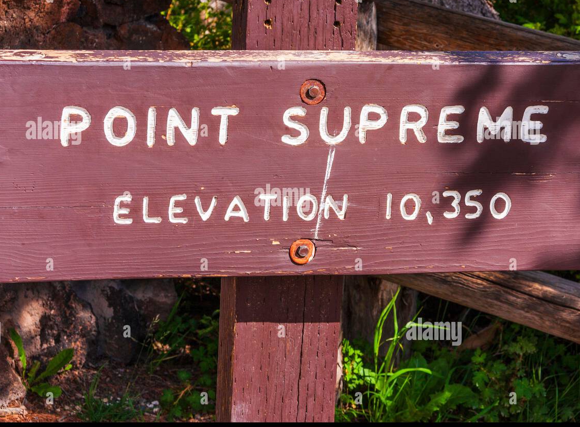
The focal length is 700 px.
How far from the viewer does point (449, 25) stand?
353 centimetres

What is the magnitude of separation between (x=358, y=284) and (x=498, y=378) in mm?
935

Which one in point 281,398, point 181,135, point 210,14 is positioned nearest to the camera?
point 181,135

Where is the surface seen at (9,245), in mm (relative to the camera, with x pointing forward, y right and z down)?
(1527, -619, 70)

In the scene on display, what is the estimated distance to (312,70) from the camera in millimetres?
1589

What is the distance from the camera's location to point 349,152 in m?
1.63

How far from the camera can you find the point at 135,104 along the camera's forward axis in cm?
153

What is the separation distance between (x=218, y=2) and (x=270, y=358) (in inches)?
204

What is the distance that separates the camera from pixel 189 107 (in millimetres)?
1545

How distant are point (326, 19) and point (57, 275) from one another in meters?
0.89

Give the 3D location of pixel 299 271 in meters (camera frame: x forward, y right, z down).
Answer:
(1.68, 0.02, 0.14)

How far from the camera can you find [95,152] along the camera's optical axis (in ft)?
5.00

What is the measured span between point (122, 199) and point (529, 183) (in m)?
0.99

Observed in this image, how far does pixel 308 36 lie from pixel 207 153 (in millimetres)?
403

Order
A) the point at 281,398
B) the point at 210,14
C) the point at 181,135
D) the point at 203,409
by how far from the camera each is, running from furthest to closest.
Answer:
1. the point at 210,14
2. the point at 203,409
3. the point at 281,398
4. the point at 181,135

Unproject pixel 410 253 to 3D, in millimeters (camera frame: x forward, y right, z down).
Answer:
(1714, 297, 97)

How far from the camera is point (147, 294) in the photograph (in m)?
4.01

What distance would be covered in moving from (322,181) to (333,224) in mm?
110

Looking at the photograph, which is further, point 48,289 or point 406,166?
point 48,289

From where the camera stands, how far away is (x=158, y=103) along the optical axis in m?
1.54

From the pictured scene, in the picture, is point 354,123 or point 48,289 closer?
point 354,123

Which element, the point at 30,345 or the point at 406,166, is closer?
the point at 406,166

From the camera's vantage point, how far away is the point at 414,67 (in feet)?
5.37
